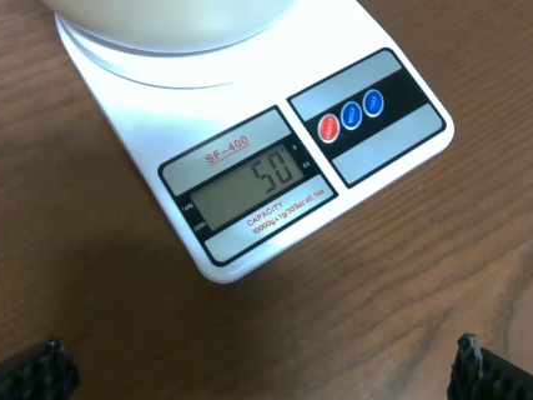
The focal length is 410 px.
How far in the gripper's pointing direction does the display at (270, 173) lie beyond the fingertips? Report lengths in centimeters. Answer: Roughly 11.2 cm
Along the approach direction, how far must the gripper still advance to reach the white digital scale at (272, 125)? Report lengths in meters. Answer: Roughly 0.128 m
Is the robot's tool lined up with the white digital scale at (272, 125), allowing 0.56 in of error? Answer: No
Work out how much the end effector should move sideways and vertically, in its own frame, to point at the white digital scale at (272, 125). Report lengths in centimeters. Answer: 0.4 cm to the right and 2.9 cm up
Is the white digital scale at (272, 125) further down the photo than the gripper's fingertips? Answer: No
